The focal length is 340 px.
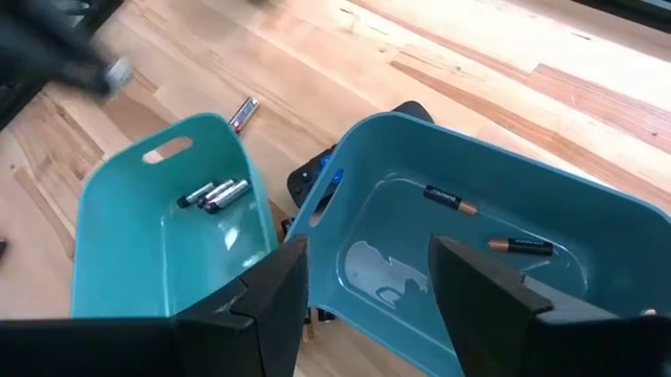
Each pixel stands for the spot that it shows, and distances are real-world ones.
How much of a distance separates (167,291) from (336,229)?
0.181 metres

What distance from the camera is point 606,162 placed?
266 mm

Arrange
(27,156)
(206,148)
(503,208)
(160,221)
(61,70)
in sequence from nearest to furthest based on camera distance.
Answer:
(61,70) < (503,208) < (206,148) < (160,221) < (27,156)

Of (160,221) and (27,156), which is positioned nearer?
(160,221)

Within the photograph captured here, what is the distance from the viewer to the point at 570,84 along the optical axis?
29.2cm

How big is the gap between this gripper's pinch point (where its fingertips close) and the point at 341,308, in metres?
0.152

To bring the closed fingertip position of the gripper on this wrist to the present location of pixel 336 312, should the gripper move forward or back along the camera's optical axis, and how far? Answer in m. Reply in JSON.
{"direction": "forward", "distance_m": 0.121}

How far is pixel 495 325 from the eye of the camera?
69 mm

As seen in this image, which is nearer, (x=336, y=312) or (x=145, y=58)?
(x=336, y=312)

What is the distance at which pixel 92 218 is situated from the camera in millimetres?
271

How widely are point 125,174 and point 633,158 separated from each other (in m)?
0.414

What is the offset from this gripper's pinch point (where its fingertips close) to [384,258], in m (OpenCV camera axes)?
(0.024, 0.038, 0.173)

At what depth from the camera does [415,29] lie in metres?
0.348

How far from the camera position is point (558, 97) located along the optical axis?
0.291 metres

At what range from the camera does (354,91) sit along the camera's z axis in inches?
13.50

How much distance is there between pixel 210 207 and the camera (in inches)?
12.79

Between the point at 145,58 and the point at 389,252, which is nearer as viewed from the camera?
the point at 389,252

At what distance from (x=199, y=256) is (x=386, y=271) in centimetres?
17.9

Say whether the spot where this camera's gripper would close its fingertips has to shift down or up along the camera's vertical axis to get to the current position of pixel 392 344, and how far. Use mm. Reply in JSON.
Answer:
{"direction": "down", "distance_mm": 85}

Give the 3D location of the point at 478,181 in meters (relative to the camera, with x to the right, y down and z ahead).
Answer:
(0.100, -0.006, 0.249)

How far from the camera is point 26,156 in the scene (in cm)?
43.2

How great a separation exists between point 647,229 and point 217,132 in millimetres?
301

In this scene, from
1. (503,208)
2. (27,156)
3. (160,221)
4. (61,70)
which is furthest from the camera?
(27,156)

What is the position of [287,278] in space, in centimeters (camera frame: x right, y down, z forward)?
(-1.2, 1.9, 7.5)

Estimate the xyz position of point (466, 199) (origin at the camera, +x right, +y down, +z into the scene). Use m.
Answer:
(0.100, 0.008, 0.274)

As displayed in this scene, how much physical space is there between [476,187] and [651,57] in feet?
0.631

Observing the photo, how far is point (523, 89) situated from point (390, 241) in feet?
0.591
